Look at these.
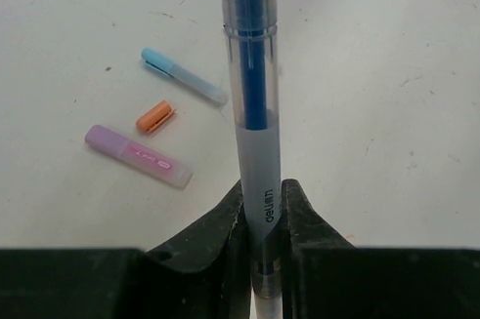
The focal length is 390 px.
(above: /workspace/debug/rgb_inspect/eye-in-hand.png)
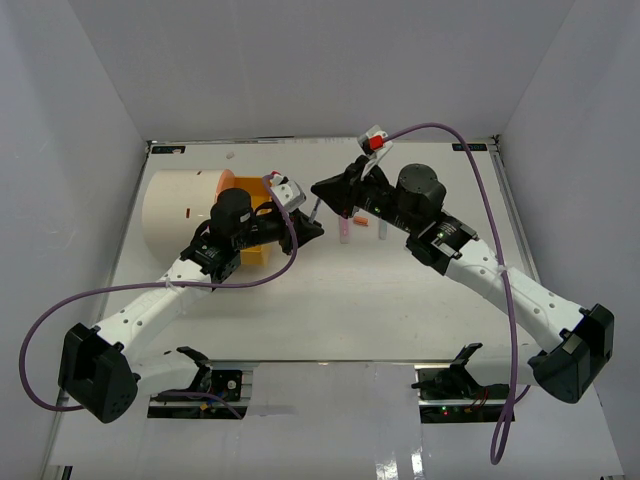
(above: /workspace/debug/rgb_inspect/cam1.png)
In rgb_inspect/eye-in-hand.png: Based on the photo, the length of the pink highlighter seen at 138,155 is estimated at 5 inches.
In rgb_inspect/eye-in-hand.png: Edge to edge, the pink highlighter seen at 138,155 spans 1 inch.
